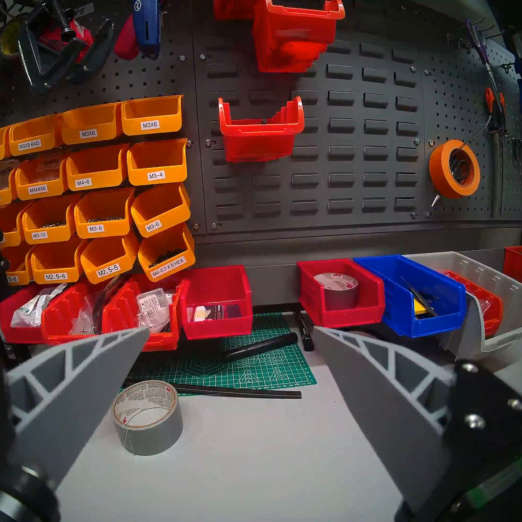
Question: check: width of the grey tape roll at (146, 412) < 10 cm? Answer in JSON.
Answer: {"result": true}

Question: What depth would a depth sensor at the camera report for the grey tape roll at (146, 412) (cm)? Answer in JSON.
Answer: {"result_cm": 34.5}

